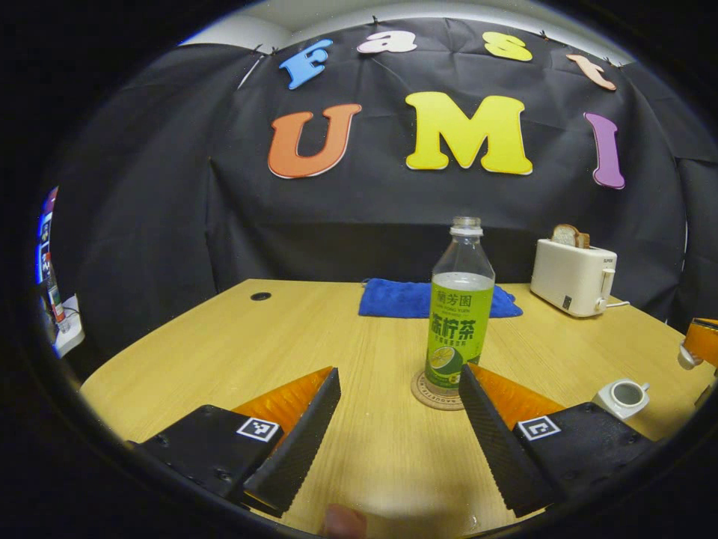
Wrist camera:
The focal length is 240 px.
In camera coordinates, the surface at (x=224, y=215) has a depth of 703 mm.
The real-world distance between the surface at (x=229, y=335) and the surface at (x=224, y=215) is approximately 522 mm.
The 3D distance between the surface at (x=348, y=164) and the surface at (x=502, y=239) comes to 468 mm.
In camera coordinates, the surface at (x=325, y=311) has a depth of 480 mm.
